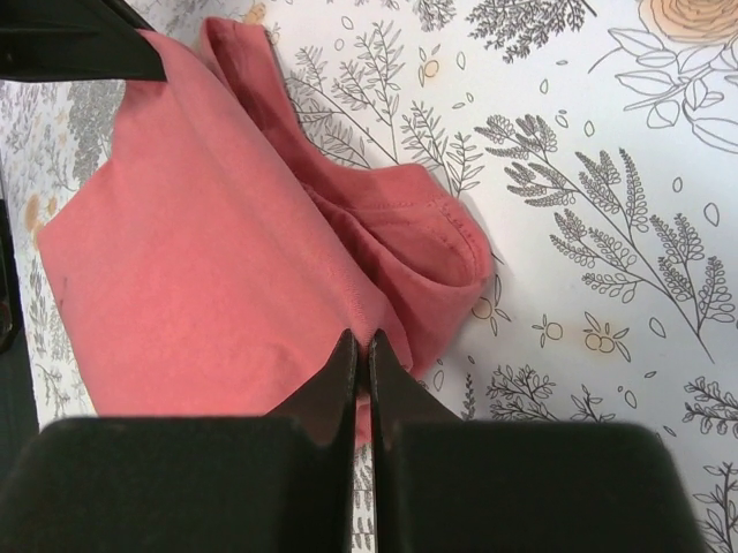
[request] Please verify whether the lens is less than 0.07 m from the surface at 562,146. Reply YES or NO.
[reply] NO
[request] Please verify whether the lens is less than 0.4 m from the surface at 138,68. Reply YES or NO.
[reply] YES
[request] Please verify whether the lens is less than 0.7 m from the surface at 62,160. Reply YES or NO.
[reply] YES
